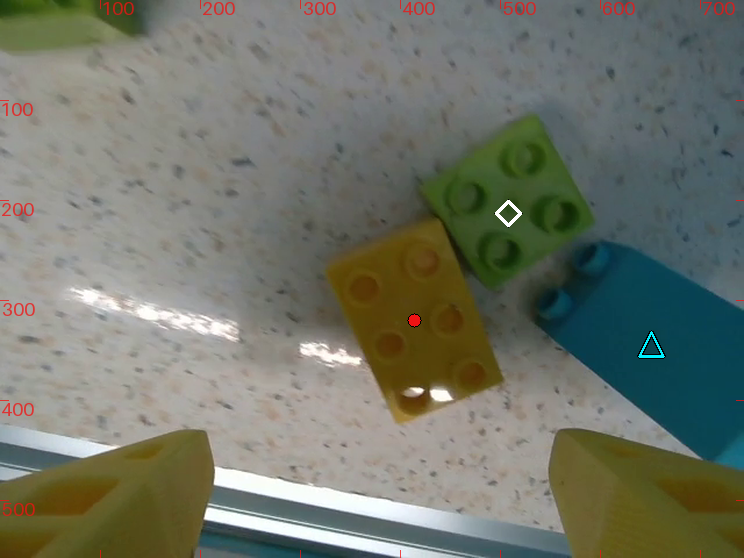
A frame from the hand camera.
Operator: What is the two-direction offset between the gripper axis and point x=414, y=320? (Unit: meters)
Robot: Right by 0.009 meters, up by 0.013 meters.
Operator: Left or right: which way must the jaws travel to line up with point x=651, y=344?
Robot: Right.
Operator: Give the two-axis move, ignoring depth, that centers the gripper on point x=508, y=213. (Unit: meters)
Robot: Right by 0.031 meters, up by 0.038 meters.
